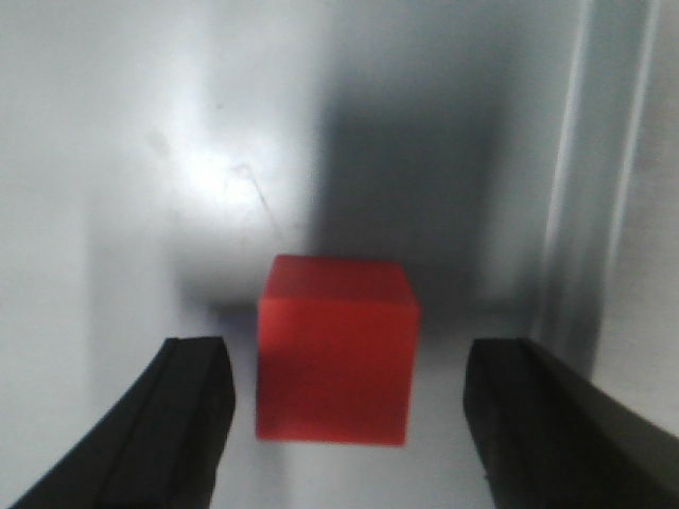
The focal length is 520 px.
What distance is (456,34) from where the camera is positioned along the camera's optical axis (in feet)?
0.444

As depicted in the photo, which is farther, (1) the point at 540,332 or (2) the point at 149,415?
(1) the point at 540,332

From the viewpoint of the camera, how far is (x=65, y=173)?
146 millimetres

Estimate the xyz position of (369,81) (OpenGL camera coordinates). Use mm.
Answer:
(8, 41, -138)

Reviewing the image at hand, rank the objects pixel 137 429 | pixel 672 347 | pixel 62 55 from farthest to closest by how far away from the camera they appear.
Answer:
1. pixel 672 347
2. pixel 62 55
3. pixel 137 429

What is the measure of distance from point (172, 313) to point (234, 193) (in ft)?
0.139

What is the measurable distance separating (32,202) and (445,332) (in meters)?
0.125

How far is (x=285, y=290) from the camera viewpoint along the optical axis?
0.120 metres

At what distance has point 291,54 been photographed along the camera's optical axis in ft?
0.448

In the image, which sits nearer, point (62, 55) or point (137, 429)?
point (137, 429)

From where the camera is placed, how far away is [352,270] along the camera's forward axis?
5.49 inches

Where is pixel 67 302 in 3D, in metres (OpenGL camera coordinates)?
(-0.081, -0.020, -0.157)

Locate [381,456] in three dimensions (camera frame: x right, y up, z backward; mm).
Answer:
(13, -71, -171)

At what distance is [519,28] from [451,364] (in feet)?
0.318

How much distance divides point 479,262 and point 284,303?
0.214 feet

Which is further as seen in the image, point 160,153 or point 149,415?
point 160,153

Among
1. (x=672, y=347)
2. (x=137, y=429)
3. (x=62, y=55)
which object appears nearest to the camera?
(x=137, y=429)

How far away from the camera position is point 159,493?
7.1 centimetres

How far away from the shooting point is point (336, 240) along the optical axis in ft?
0.493

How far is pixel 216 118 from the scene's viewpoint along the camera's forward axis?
0.141 metres

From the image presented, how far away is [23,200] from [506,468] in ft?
0.459

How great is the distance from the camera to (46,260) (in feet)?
0.503

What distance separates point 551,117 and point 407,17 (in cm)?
4.6
